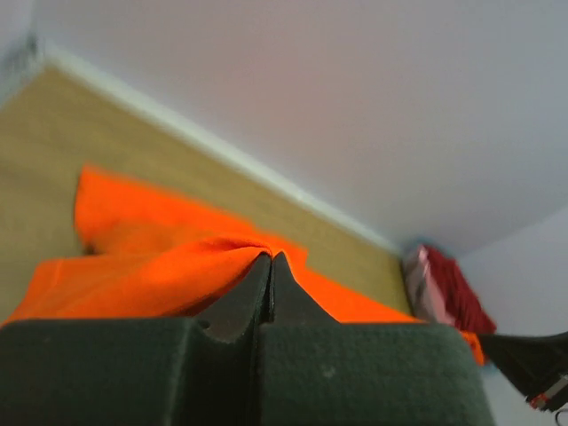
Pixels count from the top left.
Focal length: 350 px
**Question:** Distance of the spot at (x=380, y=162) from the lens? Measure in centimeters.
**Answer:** 79.4 centimeters

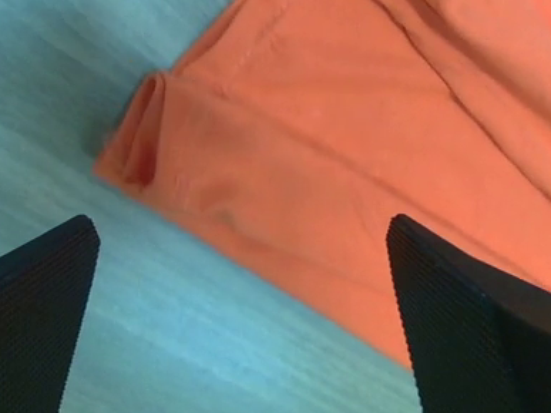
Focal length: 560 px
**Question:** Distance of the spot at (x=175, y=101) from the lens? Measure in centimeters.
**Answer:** 19.7 centimeters

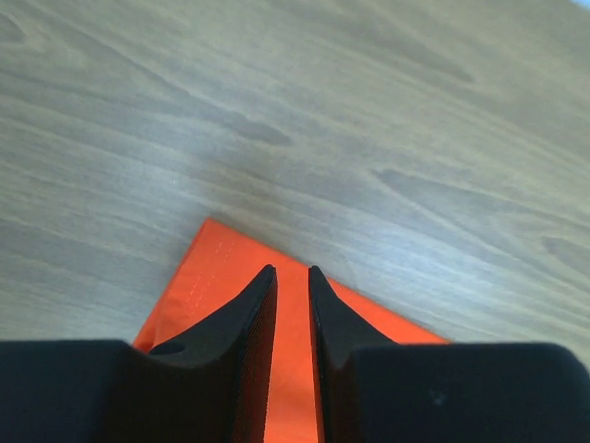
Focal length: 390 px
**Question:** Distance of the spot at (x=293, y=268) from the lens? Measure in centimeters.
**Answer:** 21.9 centimeters

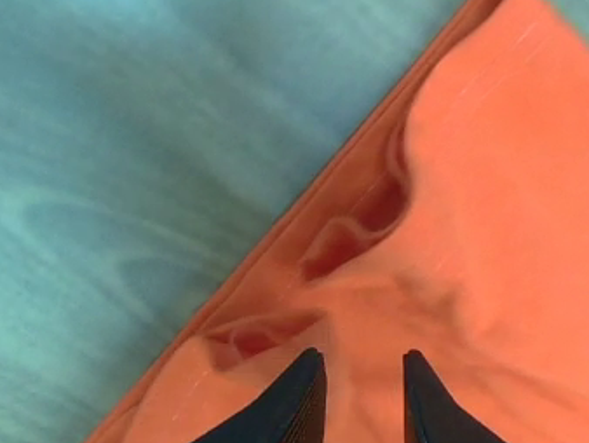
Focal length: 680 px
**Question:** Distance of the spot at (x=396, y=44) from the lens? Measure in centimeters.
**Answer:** 18.3 centimeters

